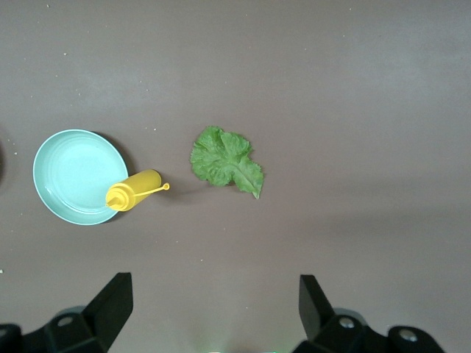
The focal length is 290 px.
Estimate the green lettuce leaf's real width, not how big it looks in the image. ~5.5 in.
The mint-green plate near (77, 165) is how far from the yellow squeeze bottle near (125, 194)? ~8.8 in.
please estimate depth for the mint-green plate ~23.1 in.
